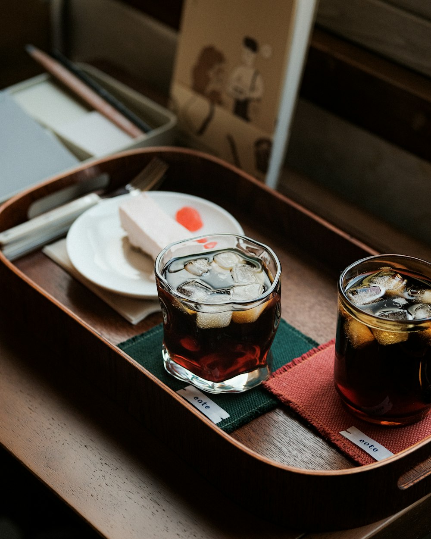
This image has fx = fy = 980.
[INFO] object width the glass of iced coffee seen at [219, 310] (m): 0.081
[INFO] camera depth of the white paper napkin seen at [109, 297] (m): 0.763
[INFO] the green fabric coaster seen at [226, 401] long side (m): 0.142
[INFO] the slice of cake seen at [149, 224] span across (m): 0.037
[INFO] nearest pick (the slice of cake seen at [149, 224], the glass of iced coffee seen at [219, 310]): glass of iced coffee
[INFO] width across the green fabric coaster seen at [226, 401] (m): 0.089
